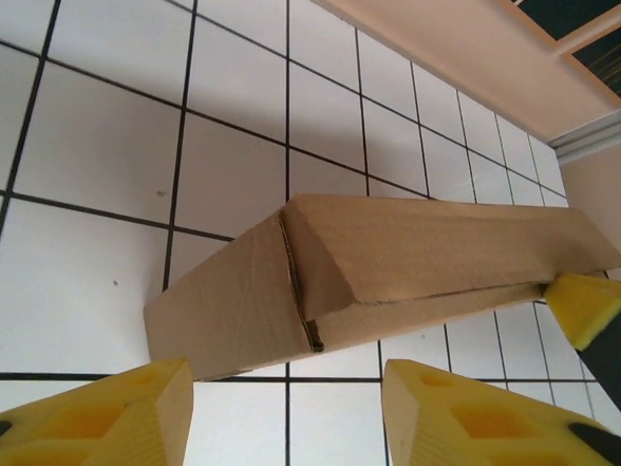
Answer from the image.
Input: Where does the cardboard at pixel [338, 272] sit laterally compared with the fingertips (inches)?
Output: right 0.6
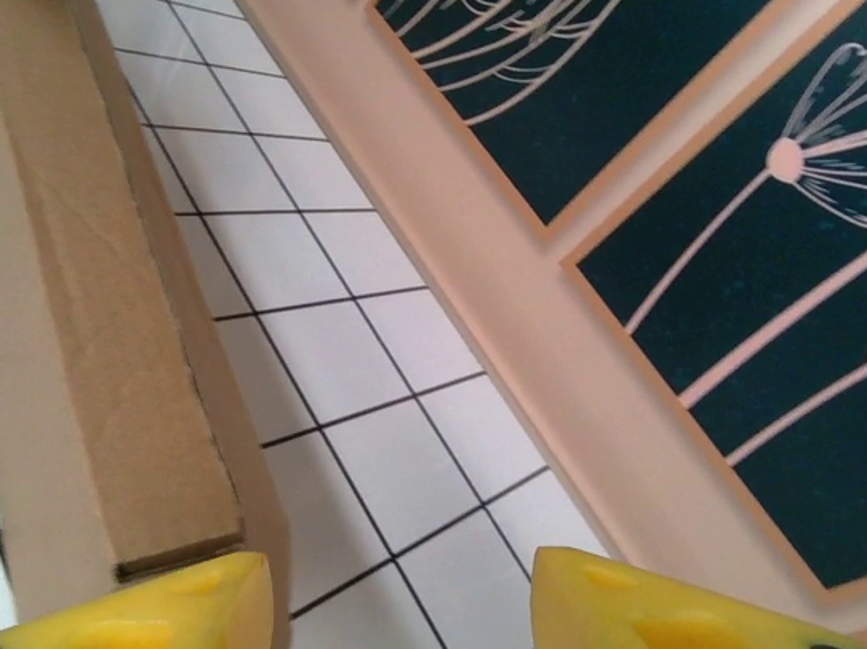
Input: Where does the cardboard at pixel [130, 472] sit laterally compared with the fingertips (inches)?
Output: left 3.0
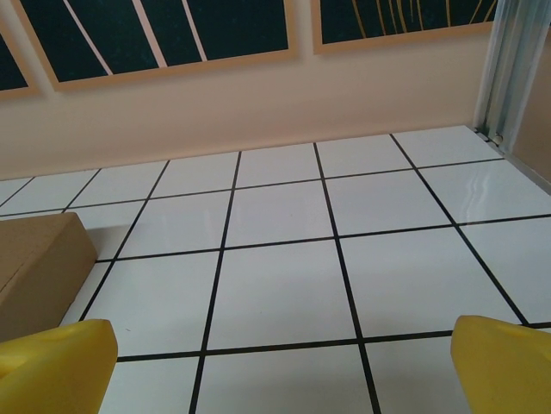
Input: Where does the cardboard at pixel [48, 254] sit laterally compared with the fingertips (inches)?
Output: left 6.7
